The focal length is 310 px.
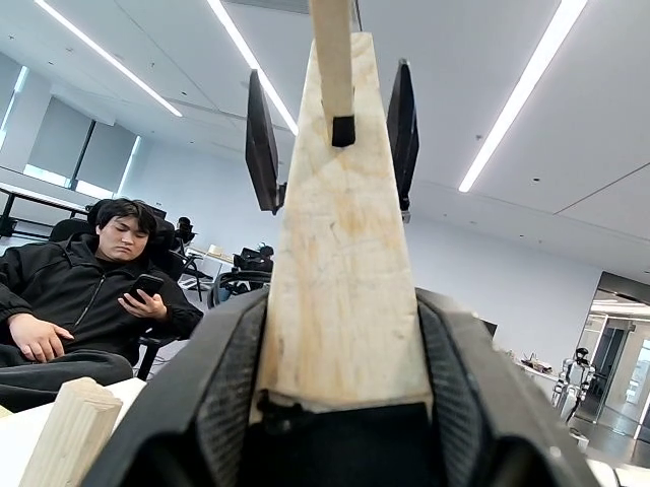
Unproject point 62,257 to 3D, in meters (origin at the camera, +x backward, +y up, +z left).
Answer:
(-1.092, 0.039, 0.970)

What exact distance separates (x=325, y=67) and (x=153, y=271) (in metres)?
1.406

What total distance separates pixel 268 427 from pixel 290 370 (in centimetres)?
1.2

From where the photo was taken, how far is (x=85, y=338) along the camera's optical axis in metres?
0.984

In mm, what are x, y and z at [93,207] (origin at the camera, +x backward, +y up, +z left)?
(-1217, 239, 954)

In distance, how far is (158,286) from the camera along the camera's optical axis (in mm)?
1097

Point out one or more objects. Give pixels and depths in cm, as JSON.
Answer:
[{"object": "leg", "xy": [339, 263], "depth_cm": 8.4}]

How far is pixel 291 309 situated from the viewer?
0.078 metres

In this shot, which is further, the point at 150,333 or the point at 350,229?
the point at 150,333

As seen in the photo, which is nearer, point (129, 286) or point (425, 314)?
point (425, 314)

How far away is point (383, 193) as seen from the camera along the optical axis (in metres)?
0.094

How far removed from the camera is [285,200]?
95 millimetres

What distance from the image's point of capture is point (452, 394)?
0.057 m

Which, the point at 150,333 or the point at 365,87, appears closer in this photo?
the point at 365,87

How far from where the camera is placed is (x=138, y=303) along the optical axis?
3.508ft

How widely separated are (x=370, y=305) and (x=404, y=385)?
20 millimetres

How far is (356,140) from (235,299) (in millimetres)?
65

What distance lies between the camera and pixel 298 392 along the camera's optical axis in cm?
7.0
